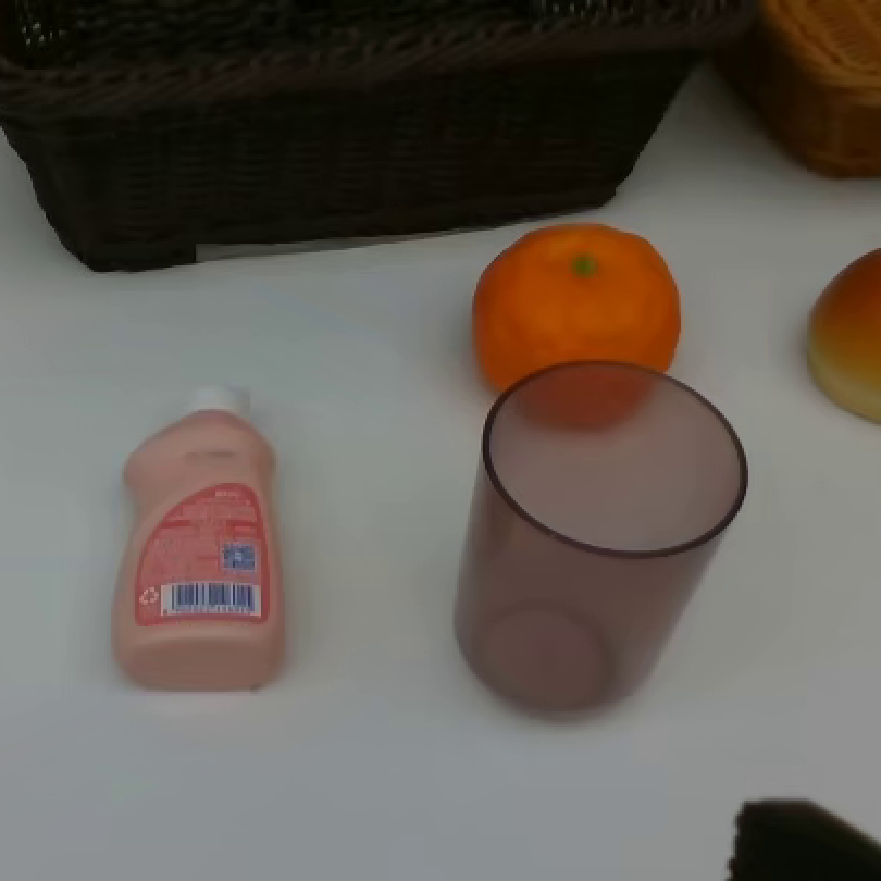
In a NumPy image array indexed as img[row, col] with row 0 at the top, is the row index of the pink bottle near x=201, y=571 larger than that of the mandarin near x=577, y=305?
yes

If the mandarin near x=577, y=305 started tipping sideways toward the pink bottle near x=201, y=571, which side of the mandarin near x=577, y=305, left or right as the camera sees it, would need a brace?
left

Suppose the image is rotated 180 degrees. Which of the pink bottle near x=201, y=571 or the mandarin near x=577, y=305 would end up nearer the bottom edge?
the mandarin

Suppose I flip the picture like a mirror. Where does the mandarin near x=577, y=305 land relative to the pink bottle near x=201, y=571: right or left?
left

